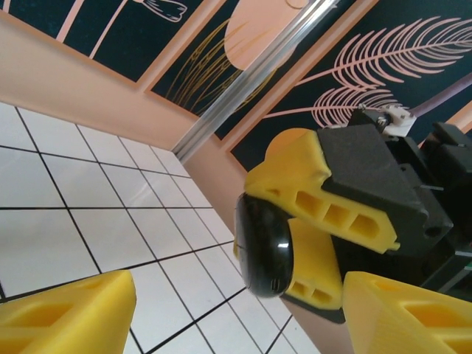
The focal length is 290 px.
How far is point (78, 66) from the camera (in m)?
0.48
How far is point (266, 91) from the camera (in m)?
0.78
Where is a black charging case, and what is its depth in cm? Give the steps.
Position in the image: (262, 247)
Edges: (264, 200), (264, 297)
Apparent span = 297 - 200 = 97 px
True span ~ 3.9 cm
Distance = focal length * true span / apparent span = 290 * 3.9 / 97 = 11.7 cm
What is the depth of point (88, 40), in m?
0.46
